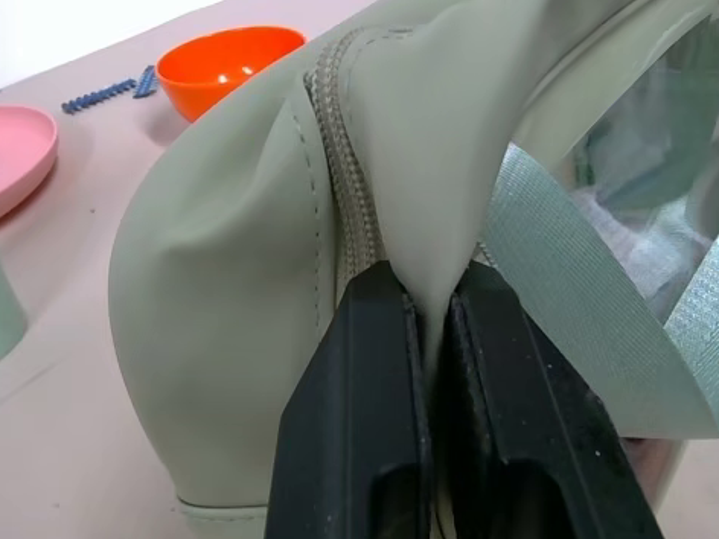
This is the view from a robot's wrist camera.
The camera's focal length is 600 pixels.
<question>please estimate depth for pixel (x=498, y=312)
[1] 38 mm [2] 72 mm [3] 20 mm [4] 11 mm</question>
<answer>2</answer>
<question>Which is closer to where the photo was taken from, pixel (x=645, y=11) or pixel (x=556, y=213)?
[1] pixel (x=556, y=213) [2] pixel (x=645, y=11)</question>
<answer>1</answer>
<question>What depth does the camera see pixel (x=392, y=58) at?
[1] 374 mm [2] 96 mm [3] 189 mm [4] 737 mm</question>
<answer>2</answer>
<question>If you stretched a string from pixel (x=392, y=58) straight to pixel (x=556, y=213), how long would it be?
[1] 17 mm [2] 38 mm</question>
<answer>2</answer>
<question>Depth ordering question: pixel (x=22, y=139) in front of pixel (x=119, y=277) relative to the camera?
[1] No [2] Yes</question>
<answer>1</answer>
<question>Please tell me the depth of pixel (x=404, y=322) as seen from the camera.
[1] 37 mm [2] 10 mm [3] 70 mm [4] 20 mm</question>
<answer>3</answer>
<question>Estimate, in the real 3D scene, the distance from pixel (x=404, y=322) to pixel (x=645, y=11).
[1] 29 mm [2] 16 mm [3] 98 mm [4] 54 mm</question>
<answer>3</answer>
